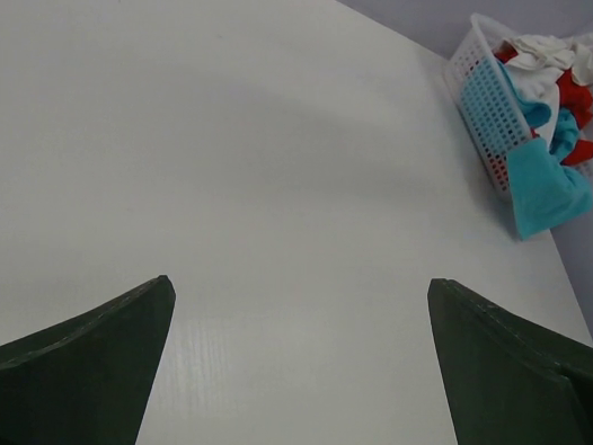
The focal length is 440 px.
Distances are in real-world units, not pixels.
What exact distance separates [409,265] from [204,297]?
268 mm

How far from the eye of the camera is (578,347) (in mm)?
85

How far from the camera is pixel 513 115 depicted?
675mm

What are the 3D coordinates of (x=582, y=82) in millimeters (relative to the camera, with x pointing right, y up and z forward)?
(548, 268, 816)

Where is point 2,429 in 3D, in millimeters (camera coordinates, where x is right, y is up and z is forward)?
(-46, -32, 70)

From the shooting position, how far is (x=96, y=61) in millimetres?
405

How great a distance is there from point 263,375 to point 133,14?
37.2cm

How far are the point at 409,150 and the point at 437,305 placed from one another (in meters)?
0.531

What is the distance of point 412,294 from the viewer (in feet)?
1.661

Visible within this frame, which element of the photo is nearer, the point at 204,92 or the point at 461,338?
the point at 461,338

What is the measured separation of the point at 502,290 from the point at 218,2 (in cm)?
53.9

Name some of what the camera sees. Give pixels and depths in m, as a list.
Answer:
- white plastic lattice basket (479,106): 0.741 m
- red shirt (573,95): 0.801 m
- turquoise shirt (545,185): 0.629 m
- crumpled white shirt (550,50): 0.780 m

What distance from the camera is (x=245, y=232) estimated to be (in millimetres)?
414

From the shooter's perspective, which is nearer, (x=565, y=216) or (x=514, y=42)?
(x=565, y=216)

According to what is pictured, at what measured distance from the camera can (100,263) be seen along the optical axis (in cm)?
33.1

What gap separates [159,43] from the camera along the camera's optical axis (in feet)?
1.498

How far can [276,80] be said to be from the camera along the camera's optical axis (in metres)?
0.535

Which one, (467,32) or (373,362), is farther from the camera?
(467,32)
